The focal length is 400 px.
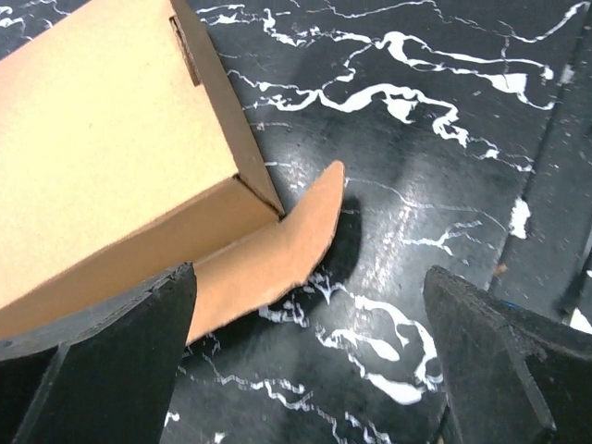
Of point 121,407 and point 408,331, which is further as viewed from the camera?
point 408,331

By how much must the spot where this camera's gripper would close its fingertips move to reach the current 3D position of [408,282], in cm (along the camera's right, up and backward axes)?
(5.3, -1.2, -5.5)

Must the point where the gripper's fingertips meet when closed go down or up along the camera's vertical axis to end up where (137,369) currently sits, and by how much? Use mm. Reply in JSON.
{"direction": "down", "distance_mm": 18}

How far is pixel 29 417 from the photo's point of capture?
64 mm

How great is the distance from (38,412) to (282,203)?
18.6cm

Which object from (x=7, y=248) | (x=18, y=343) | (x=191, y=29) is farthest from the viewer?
(x=191, y=29)

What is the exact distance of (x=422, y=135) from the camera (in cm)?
22.8

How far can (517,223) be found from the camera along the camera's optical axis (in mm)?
198

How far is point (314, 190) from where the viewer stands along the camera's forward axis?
0.219 meters

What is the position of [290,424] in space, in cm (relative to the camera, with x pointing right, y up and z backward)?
(-0.2, -10.3, -20.1)

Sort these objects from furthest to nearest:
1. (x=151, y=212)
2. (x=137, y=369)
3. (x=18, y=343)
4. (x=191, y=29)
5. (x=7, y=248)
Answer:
(x=191, y=29) → (x=7, y=248) → (x=151, y=212) → (x=137, y=369) → (x=18, y=343)

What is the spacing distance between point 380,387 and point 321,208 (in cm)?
9.3

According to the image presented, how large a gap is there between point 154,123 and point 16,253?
101 mm

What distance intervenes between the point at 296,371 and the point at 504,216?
13.4cm

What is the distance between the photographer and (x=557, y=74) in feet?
0.698

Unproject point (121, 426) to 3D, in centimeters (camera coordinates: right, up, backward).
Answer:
(-4.0, -4.8, -9.4)

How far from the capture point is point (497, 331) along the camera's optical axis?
0.286 feet

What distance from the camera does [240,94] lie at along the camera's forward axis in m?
0.284

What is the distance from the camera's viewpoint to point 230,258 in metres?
0.230

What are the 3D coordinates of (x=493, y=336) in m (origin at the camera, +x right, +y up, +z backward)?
(0.046, -0.026, -0.089)

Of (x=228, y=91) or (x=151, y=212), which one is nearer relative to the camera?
(x=151, y=212)

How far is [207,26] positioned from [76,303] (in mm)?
227

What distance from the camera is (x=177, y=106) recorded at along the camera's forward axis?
0.696 ft

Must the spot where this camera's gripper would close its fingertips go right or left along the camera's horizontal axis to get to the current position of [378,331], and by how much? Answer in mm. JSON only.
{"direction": "right", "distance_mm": 37}

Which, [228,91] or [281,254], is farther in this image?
[228,91]

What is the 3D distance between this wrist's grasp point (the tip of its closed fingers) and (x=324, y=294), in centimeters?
7.2

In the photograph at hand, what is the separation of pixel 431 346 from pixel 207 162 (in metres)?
0.140
